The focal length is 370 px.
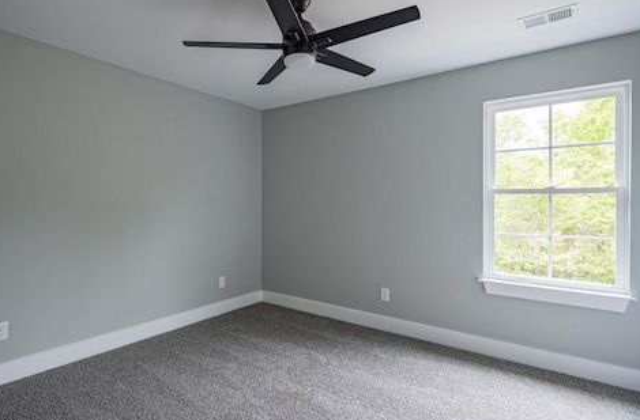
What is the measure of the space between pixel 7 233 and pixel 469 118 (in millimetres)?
3759

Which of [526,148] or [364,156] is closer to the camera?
[526,148]

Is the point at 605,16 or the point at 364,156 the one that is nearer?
the point at 605,16

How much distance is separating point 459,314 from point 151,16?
3377 millimetres

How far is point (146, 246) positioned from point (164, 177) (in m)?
0.70

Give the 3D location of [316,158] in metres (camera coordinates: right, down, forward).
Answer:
(-0.05, -0.59, 4.28)

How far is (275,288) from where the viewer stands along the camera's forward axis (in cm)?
462

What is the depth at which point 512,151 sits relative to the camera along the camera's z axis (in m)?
3.22

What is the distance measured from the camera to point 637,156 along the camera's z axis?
8.82 ft

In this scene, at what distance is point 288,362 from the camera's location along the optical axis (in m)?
2.97

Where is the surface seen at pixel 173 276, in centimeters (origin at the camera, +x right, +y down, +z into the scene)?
(-150, 68, 365)

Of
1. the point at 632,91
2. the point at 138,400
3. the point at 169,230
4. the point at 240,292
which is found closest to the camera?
the point at 138,400

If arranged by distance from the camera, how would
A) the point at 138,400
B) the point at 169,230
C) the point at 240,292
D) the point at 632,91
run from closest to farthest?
1. the point at 138,400
2. the point at 632,91
3. the point at 169,230
4. the point at 240,292

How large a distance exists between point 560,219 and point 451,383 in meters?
1.53

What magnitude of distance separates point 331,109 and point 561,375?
3181mm

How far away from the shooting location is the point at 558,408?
2.41m

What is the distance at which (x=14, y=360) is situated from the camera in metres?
2.49

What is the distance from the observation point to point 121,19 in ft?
7.86

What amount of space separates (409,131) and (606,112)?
57.9 inches

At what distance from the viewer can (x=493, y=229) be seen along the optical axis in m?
3.29

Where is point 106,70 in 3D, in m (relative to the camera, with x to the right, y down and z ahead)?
(-1.85, -1.21, 3.10)

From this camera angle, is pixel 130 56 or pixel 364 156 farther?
pixel 364 156

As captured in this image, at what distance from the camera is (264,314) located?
4171 mm
